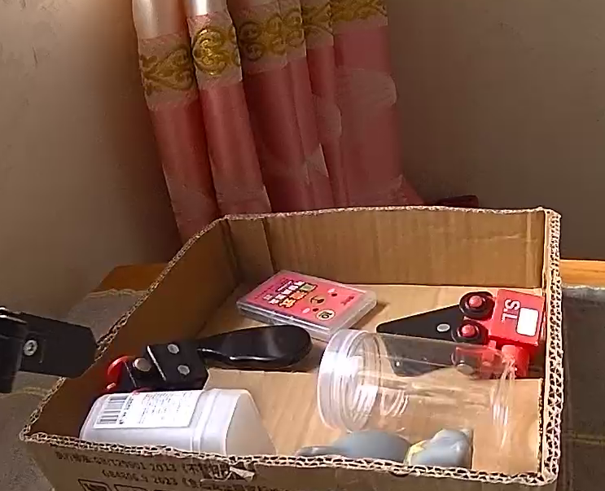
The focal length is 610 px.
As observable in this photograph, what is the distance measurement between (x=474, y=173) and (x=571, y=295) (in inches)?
35.20

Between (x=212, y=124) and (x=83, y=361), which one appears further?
(x=212, y=124)

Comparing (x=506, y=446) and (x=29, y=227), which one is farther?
(x=29, y=227)

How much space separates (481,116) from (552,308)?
100.2 cm

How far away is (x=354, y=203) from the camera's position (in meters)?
0.985

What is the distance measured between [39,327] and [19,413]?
28.2cm

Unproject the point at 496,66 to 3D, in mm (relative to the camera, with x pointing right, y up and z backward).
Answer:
(371, 376, -1151)

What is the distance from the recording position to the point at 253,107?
705mm

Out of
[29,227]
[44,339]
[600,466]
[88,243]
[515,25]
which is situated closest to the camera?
[44,339]

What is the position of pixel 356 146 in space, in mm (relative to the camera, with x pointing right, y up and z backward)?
(81, 160, -961)

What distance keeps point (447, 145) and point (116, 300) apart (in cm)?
90.7

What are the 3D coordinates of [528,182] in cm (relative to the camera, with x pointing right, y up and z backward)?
(47.3, 14.7, -123.5)

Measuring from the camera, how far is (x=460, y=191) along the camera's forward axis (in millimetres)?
1298

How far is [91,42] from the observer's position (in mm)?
609

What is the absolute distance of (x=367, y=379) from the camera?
0.291 m

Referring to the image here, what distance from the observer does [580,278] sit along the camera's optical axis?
0.431m

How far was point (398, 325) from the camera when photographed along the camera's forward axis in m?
0.382

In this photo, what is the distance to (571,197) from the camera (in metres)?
1.217

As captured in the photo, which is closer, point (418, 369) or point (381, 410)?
point (381, 410)

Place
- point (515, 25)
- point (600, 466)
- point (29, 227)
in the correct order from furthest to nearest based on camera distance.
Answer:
point (515, 25) → point (29, 227) → point (600, 466)

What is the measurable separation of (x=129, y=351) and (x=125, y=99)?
40.4cm

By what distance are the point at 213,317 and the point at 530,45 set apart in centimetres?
94.7

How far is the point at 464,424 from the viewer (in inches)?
11.62
